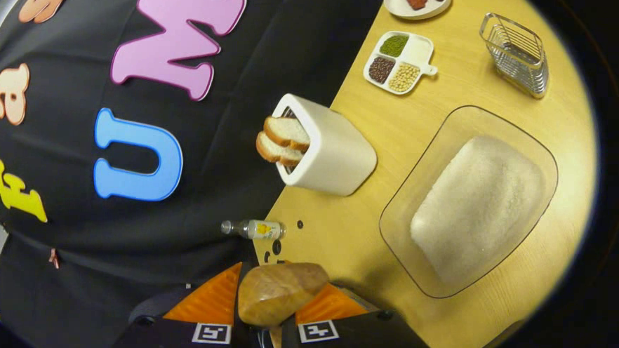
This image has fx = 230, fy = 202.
Now find how far the surface at x=352, y=10 is from the surface at x=319, y=103.
Answer: 15.3 inches.
Now find how far the surface at x=257, y=195 is from the surface at x=382, y=102.
Answer: 20.5 inches.
Now find how far the surface at x=339, y=273 is from the surface at x=264, y=204.
Answer: 16.5 inches.
How far is the surface at x=339, y=273 from where the picture was taken?
Answer: 17.5 inches.
How far does the surface at x=352, y=10 lie from the point of view of this shot?
Answer: 20.6 inches.
What's the z-distance of the surface at x=264, y=204 from the camera?
Answer: 30.4 inches.
